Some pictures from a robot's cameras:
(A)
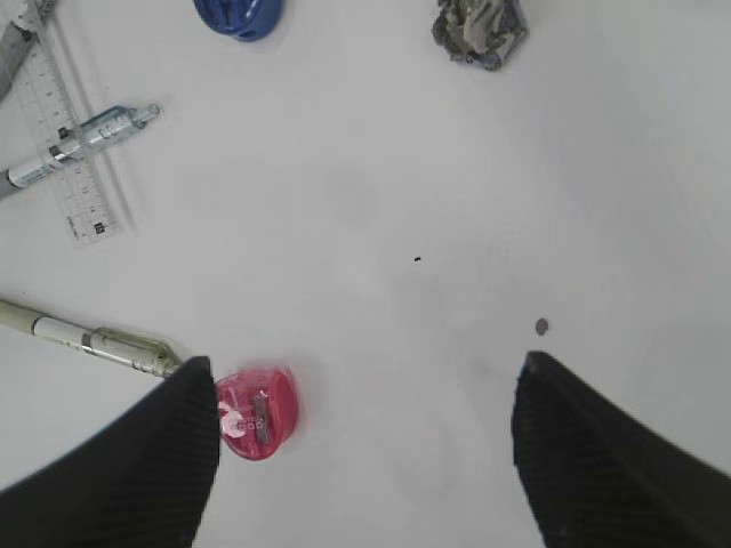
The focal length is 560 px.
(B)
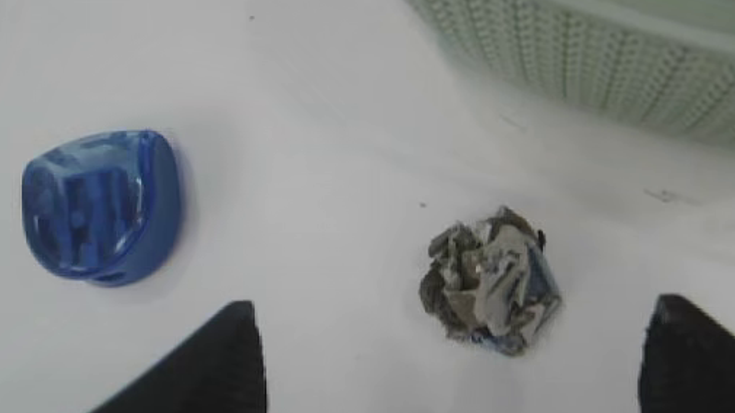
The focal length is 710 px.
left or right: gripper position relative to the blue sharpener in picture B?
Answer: right
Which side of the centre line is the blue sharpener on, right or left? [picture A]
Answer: left
